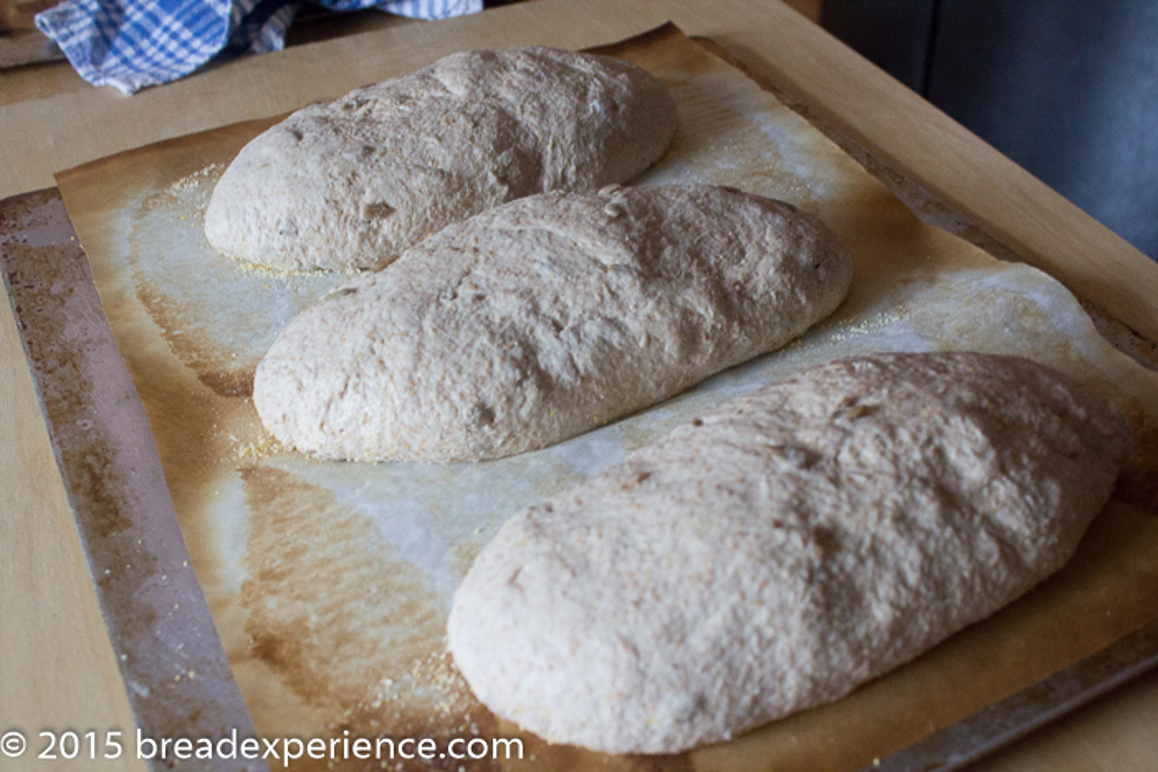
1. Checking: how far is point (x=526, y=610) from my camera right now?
Depth: 20.8 inches.
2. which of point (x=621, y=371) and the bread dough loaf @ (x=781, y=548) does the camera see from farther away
Point (x=621, y=371), I'd say.
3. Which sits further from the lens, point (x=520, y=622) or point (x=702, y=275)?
That would be point (x=702, y=275).
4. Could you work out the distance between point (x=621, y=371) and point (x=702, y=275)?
Somewhere around 2.4 inches.
